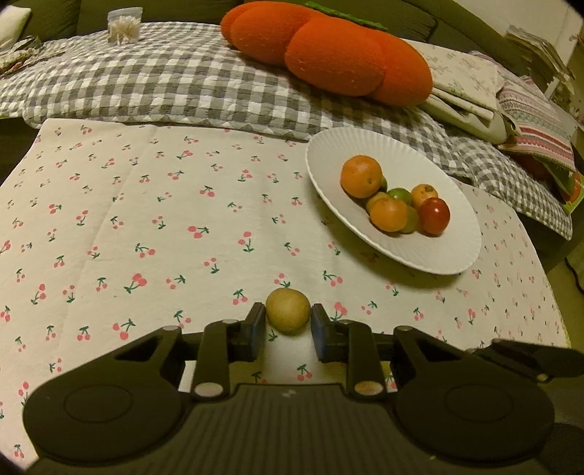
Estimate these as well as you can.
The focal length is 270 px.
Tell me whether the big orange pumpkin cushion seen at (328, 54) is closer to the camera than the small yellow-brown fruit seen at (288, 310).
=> No.
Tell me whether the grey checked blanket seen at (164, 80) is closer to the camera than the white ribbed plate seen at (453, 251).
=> No.
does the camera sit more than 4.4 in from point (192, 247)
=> Yes.
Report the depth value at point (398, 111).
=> 372 mm.
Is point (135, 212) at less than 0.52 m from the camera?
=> Yes.
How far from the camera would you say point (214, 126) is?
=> 296 mm.
